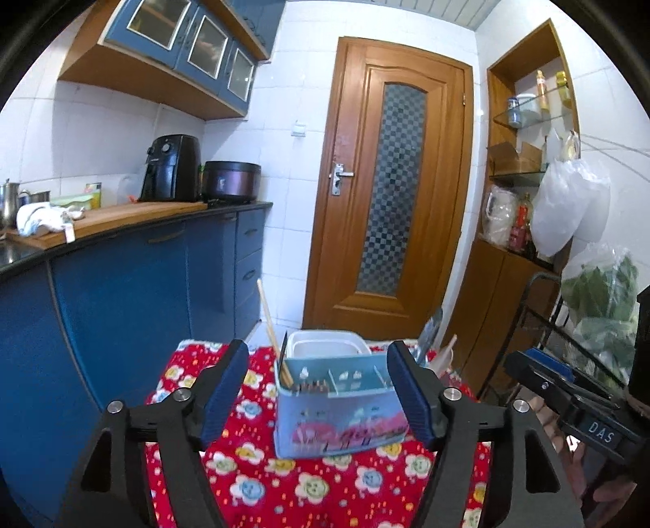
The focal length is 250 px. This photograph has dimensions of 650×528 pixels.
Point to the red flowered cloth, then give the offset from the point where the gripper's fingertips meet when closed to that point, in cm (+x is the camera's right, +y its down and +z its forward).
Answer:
(309, 487), offset (-1.2, 21.0, 8.7)

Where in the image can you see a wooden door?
(390, 183)

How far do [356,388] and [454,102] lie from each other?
160.8 centimetres

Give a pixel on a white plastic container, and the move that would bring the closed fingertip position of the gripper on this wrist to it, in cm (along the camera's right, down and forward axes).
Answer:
(325, 343), offset (1.0, 8.3, 31.2)

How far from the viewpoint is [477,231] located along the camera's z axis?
45.85 inches

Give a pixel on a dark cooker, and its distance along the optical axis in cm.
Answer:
[232, 181], 109.5 cm

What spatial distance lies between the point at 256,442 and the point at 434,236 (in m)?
1.39

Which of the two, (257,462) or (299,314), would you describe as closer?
(257,462)

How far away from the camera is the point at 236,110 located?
1.11m

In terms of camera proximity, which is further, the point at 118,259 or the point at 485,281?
the point at 485,281

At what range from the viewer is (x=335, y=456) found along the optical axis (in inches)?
10.45

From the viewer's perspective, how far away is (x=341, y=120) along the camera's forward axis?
3.919 ft

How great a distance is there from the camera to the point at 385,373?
1.033ft

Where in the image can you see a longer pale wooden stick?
(270,325)

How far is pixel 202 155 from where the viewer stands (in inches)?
53.28

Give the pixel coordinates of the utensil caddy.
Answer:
(341,410)

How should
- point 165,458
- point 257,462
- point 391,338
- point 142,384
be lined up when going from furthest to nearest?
point 391,338, point 142,384, point 257,462, point 165,458

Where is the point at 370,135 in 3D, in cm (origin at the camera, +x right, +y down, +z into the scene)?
(28.0, -79.1, 120.6)

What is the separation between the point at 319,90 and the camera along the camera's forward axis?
116.3 cm

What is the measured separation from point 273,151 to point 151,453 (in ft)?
4.82

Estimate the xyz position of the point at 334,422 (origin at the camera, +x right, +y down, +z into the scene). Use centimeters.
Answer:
(1.6, 15.6, 24.1)

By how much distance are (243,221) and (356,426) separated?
3.462ft

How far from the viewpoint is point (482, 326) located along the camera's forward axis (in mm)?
987
